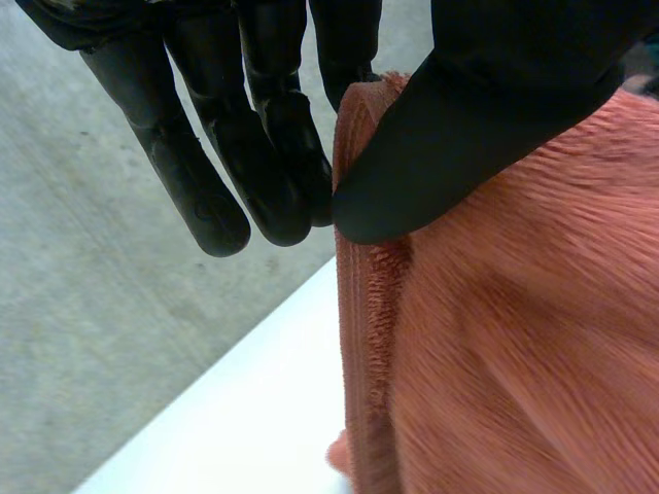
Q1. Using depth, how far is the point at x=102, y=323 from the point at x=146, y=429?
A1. 0.178 m

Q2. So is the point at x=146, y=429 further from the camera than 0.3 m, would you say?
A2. yes

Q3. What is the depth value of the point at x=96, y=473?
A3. 0.583 m

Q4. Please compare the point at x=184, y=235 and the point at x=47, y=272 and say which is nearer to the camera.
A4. the point at x=47, y=272

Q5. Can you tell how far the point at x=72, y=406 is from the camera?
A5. 0.588 m

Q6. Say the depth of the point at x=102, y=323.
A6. 0.617 m

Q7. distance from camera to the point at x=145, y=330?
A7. 0.650 m

